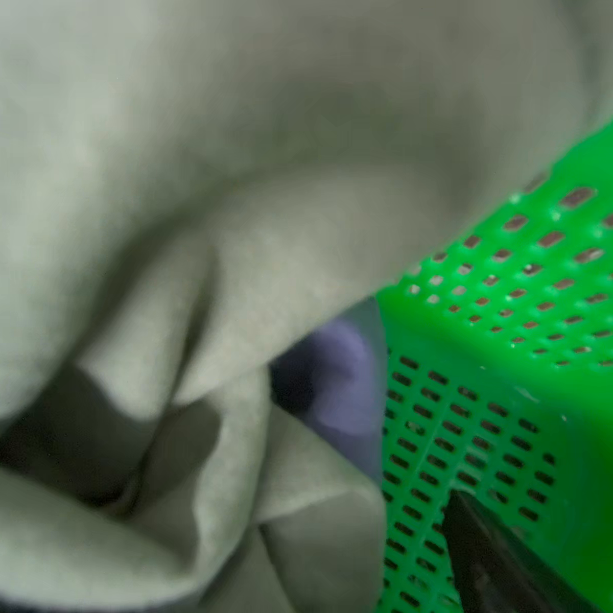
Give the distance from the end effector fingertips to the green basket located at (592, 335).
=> 9.1cm
